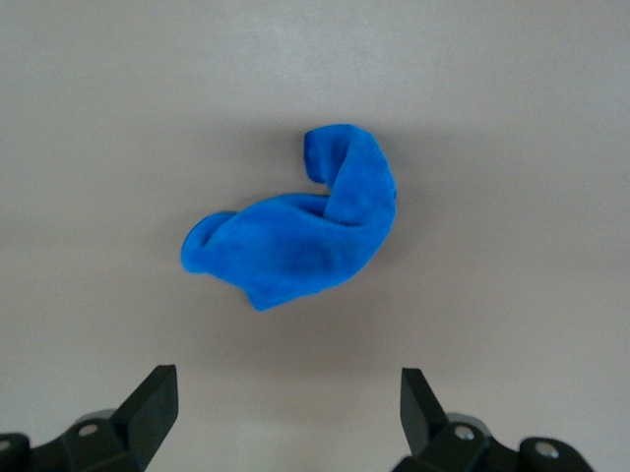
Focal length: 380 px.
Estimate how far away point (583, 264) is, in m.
0.397
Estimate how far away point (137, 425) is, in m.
0.117
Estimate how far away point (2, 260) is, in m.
0.396
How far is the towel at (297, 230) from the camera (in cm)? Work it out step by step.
Physical size: about 17.9 cm
Endpoints: (234, 283), (385, 158)
Size in pixels = sqrt((385 - 234)^2 + (283 - 158)^2) = 196 px
Distance from the camera = focal length * physical size / size in pixels = 380 * 17.9 / 196 = 34.7 cm
